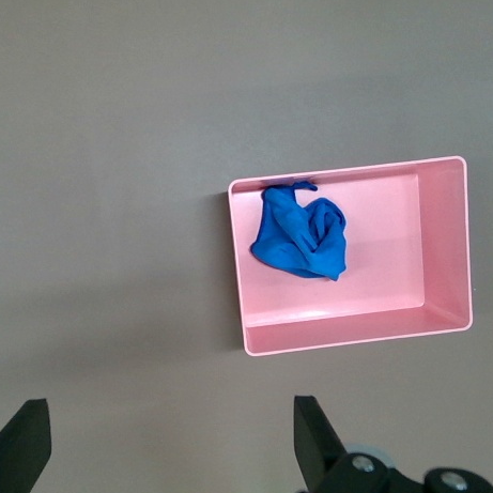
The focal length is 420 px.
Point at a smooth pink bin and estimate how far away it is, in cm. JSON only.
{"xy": [404, 283], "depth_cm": 66.4}
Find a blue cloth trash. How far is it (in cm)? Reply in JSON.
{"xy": [299, 241], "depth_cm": 58.6}
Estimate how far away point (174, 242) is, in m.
0.648
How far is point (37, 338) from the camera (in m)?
0.659
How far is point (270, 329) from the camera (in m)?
0.648
